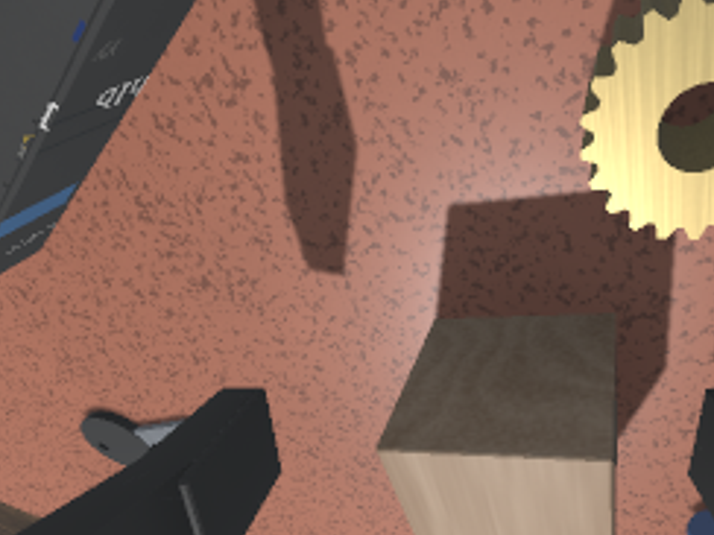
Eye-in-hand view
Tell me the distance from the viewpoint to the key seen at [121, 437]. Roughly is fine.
about 190 millimeters
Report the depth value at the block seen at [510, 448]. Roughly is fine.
about 76 millimeters
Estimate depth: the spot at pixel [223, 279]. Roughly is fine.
about 136 millimeters
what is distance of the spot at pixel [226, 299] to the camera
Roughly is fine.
about 139 millimeters
